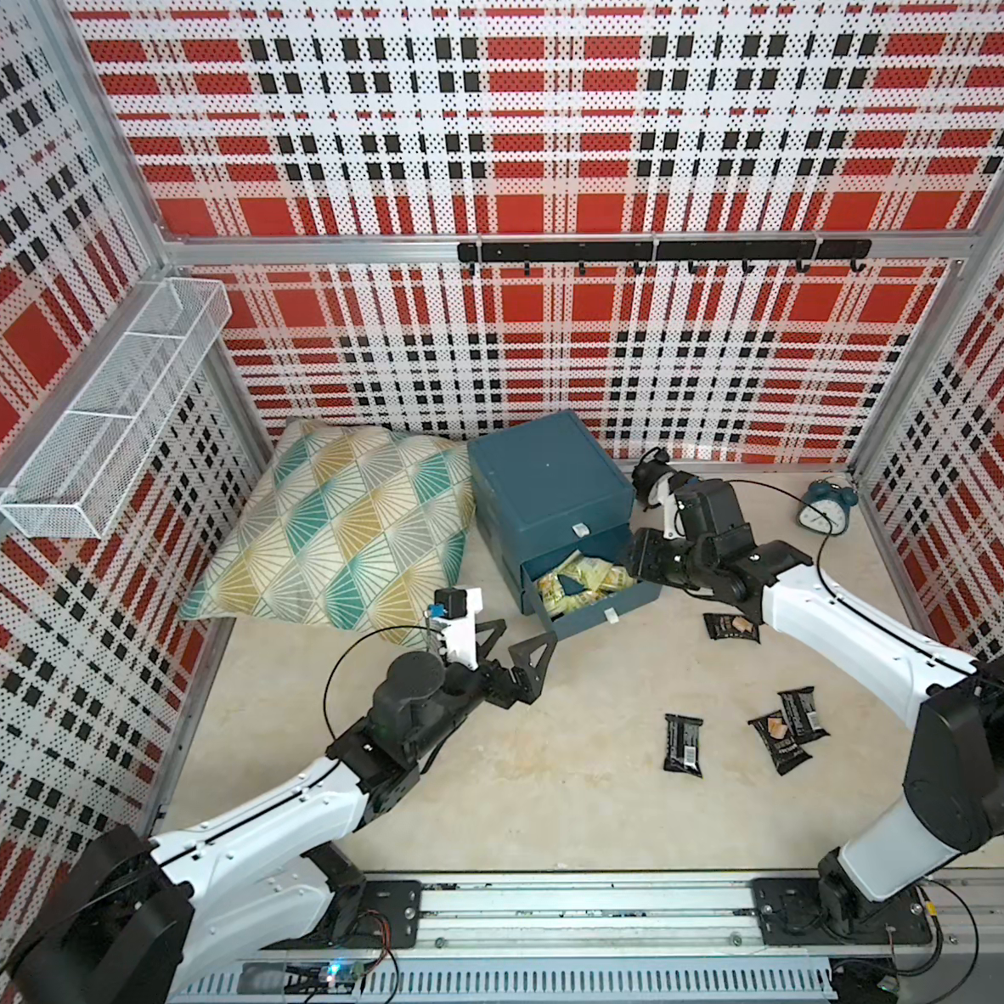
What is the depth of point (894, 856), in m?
0.579
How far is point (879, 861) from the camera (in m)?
0.598
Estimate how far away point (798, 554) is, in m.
0.635
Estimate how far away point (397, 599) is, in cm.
90.3
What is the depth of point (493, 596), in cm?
106.3
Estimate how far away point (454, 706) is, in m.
0.679
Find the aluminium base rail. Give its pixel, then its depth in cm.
(978, 939), 68.4 cm
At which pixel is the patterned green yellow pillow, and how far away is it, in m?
(365, 529), 0.946 m
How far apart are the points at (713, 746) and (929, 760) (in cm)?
44.2
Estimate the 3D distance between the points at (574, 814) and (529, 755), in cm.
9.8
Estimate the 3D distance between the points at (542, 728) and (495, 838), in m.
0.159
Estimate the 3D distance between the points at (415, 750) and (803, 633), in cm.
41.0
